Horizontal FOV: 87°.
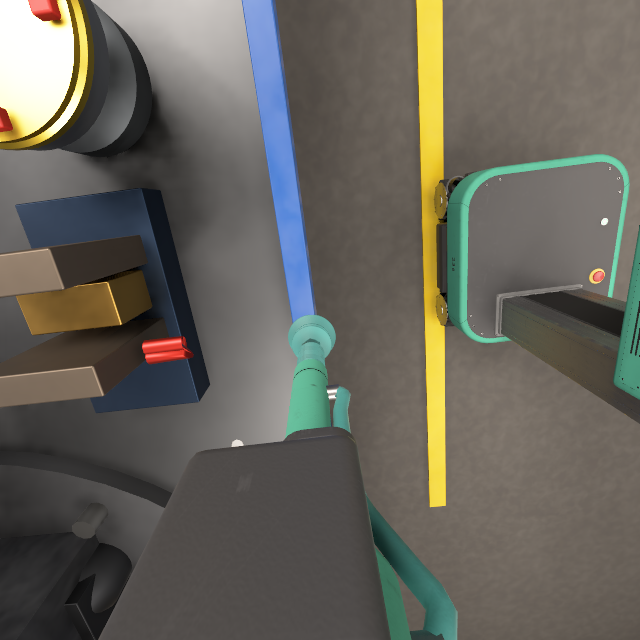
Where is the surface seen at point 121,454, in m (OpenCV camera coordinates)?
(-0.328, 0.222, 0.552)

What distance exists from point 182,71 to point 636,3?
1.495 meters

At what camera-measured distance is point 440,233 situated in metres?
1.153

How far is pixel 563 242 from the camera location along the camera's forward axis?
3.324ft

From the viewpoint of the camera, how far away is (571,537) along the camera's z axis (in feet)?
5.735

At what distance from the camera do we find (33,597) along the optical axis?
467 mm

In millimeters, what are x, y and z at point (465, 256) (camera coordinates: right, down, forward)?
(444, -194, 1020)

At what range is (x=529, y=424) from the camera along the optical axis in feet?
5.018

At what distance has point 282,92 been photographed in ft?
1.136

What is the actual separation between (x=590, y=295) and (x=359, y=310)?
2.418 feet

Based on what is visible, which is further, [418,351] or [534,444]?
[534,444]

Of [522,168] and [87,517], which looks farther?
[522,168]

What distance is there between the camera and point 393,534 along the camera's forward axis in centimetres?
8.5

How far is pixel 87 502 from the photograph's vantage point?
21.49 inches

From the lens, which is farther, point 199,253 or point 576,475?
point 576,475

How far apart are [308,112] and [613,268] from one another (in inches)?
43.46

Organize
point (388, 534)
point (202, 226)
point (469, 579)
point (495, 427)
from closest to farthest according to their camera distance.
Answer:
point (388, 534) < point (202, 226) < point (495, 427) < point (469, 579)

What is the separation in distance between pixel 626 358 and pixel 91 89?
798 mm

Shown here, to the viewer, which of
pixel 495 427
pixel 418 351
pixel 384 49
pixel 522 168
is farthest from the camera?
pixel 495 427

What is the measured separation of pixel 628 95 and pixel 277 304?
1.466 metres

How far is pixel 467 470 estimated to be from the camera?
5.291ft

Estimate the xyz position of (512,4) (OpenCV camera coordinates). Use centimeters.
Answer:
(60.1, -98.5, 104.4)

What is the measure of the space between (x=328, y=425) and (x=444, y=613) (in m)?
0.068
